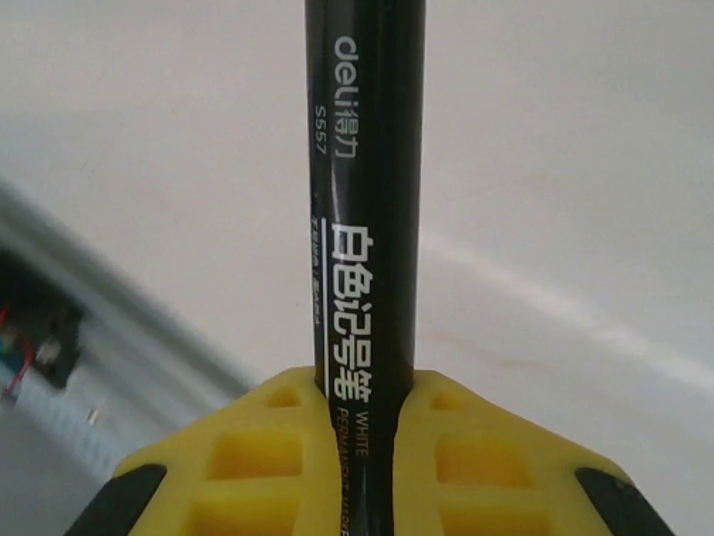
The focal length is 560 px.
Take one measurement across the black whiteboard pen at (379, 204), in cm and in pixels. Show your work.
True size ~ 1.3 cm
Edges: (312, 204), (418, 204)
Apparent size = 418 - 312 = 106 px
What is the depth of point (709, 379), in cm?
15.9
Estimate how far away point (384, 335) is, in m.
0.073
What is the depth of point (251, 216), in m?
0.242
